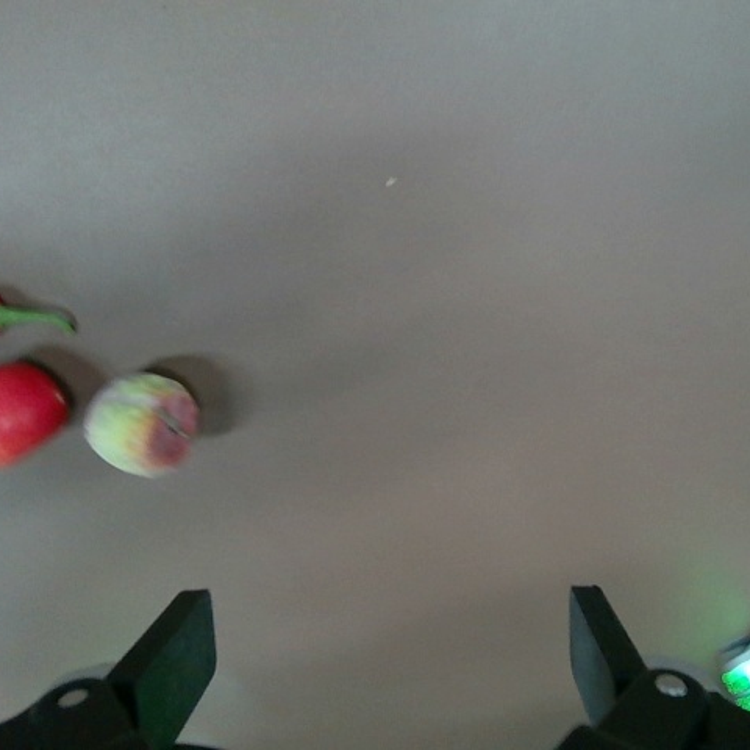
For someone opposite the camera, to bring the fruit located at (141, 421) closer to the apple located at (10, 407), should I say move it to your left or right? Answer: right
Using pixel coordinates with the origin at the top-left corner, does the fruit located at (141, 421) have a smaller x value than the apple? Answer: no
